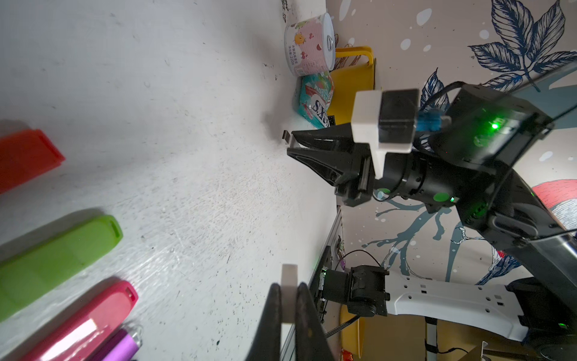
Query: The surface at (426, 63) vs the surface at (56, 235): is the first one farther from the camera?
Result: Yes
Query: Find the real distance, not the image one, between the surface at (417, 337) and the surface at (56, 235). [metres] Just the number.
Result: 1.069
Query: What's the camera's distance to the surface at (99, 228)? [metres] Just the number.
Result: 0.103
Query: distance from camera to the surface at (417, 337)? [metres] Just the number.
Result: 0.778
